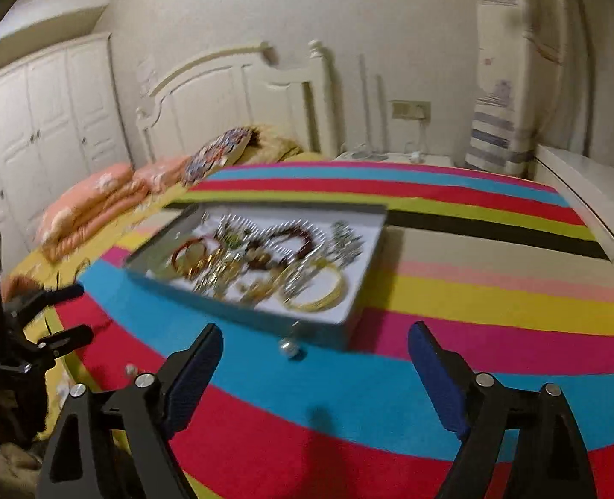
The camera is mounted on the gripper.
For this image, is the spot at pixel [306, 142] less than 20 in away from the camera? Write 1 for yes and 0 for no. 0
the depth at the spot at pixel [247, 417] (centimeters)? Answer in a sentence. From the viewpoint of this photo, the spot at pixel [247, 417] is 14 cm away.
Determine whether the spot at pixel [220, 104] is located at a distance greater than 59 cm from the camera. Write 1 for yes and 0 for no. 1
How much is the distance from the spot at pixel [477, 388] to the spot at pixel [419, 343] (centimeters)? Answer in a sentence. The direct distance between the spot at pixel [477, 388] and the spot at pixel [419, 343] works out to 4 cm.
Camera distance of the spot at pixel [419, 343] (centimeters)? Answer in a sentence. The spot at pixel [419, 343] is at a depth of 10 cm.
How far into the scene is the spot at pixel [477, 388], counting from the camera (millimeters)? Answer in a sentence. The spot at pixel [477, 388] lies at roughly 60 mm from the camera.
